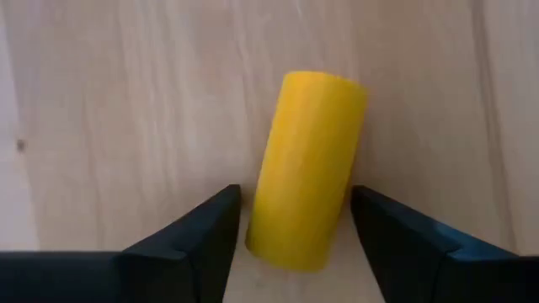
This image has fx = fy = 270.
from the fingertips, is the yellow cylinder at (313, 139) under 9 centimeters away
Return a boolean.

True

